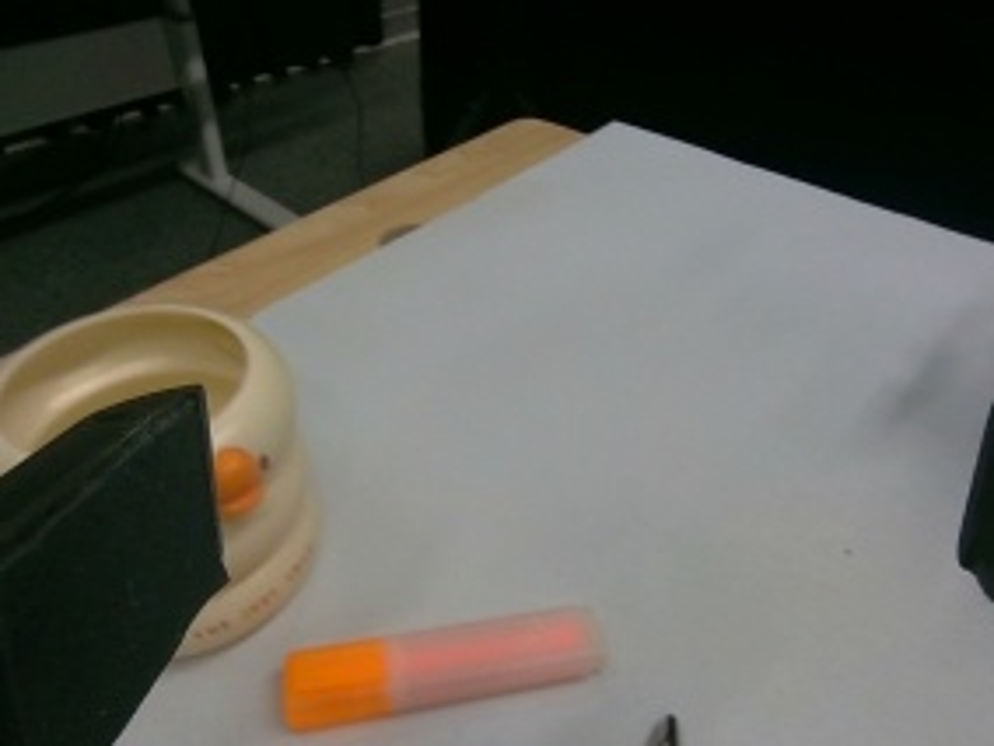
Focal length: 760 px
What width must the gripper clear to close on the highlighter seen at <418, 670>? Measure in cm. Tell me briefly.

2.5cm or so.

how long is the highlighter seen at <418, 670>
Measure in cm. Tell me briefly.

11.4cm, roughly.

